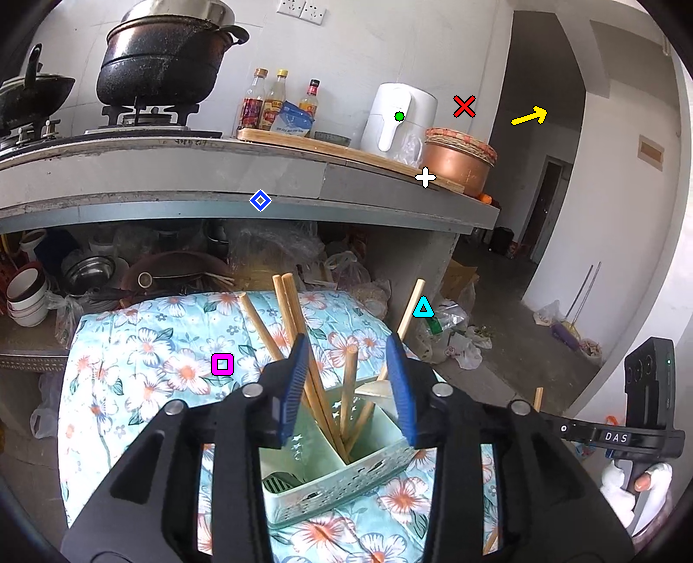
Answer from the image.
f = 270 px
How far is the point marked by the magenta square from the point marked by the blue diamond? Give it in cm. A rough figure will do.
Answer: 23
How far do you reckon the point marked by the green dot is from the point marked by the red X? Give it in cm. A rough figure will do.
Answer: 80
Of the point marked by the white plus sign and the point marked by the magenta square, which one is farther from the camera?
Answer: point marked by the white plus sign
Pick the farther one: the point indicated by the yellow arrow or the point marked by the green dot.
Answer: point indicated by the yellow arrow
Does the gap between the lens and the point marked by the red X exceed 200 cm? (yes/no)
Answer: No.
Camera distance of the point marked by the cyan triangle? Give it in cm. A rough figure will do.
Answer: 83
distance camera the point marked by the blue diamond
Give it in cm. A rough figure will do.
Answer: 34
